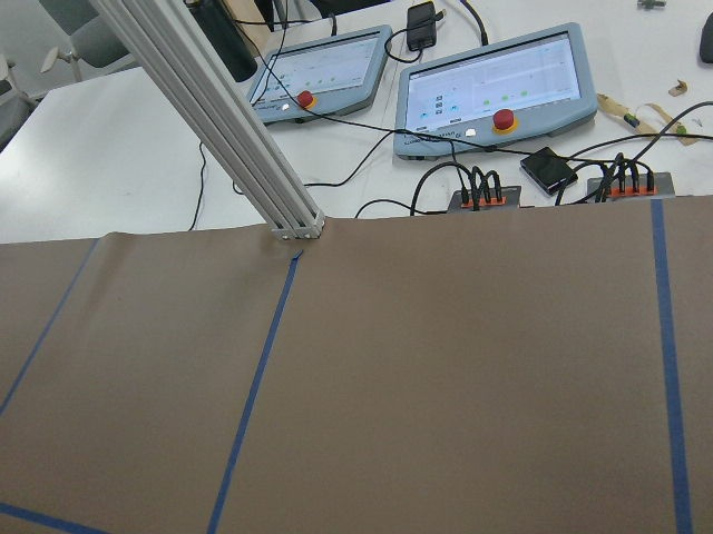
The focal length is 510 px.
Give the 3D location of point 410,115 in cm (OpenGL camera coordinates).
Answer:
(8.6, 24.6, -84.3)

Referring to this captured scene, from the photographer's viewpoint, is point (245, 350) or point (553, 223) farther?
point (245, 350)

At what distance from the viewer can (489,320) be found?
0.506 m

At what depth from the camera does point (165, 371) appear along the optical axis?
628 mm

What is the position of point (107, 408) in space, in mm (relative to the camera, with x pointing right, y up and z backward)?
(-306, -176, -628)

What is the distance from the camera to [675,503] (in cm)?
37.2

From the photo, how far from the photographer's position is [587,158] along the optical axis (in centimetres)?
69.7

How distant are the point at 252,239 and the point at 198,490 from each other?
317 mm

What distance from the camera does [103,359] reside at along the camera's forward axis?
2.229 feet

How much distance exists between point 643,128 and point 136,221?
0.887 m

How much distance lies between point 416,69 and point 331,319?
1.756 ft

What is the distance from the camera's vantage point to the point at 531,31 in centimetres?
88.5

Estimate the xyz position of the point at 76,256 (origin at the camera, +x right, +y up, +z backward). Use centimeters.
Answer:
(-45.8, 1.4, -83.7)

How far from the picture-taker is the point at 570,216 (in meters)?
0.537

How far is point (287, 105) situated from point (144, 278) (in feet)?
1.463

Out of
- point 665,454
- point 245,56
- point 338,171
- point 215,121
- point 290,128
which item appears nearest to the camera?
point 665,454

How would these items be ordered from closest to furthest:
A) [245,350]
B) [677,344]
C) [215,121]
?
[677,344] < [215,121] < [245,350]

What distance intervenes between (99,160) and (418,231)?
3.076 feet

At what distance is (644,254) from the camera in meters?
0.485

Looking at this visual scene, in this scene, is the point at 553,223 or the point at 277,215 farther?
the point at 277,215

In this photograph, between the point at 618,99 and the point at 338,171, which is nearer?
the point at 618,99

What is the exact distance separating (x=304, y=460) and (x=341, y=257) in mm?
237

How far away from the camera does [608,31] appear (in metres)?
0.817
